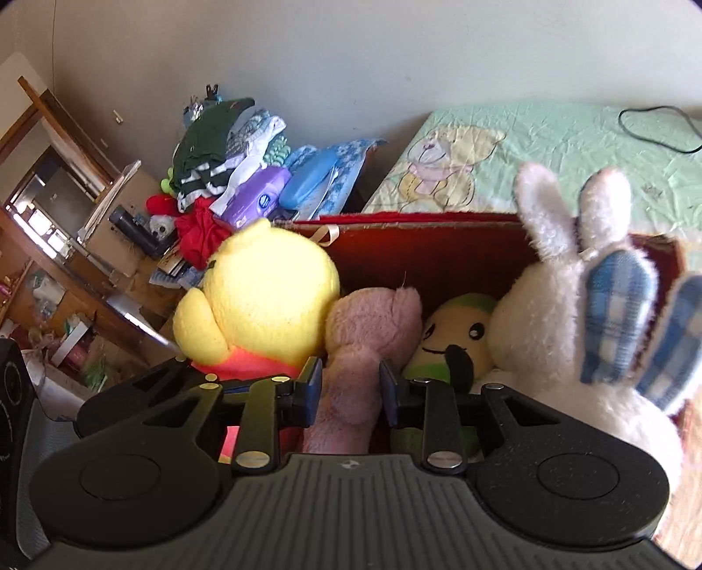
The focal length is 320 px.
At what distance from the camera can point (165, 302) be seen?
45.44 inches

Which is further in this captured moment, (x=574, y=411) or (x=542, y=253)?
(x=542, y=253)

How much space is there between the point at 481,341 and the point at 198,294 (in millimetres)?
171

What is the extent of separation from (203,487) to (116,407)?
12.9 cm

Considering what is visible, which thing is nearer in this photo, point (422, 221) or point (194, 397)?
point (194, 397)

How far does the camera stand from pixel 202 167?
631 mm

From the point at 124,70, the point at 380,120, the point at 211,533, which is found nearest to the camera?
the point at 211,533

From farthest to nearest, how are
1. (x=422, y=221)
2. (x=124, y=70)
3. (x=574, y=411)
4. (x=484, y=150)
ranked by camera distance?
(x=124, y=70)
(x=484, y=150)
(x=422, y=221)
(x=574, y=411)

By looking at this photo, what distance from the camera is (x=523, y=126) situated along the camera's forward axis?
16.23 inches

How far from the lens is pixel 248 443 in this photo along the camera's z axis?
0.200ft

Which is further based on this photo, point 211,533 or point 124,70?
point 124,70

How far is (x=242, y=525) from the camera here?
0.04 meters

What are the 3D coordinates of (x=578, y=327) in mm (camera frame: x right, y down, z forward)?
(84, 16, 100)

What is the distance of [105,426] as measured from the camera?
11.3cm

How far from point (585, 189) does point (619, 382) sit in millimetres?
87

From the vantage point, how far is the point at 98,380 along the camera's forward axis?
5.051 feet

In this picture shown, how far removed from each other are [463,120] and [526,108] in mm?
116

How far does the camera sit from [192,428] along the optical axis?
2.55 inches

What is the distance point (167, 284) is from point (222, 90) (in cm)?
57.8

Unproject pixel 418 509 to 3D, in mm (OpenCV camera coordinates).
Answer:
(10, 35, 42)

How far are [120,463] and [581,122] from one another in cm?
57.5

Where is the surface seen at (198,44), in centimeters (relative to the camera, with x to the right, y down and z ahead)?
(-41.9, -65.8, 64.2)

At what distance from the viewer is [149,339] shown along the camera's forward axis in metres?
2.22
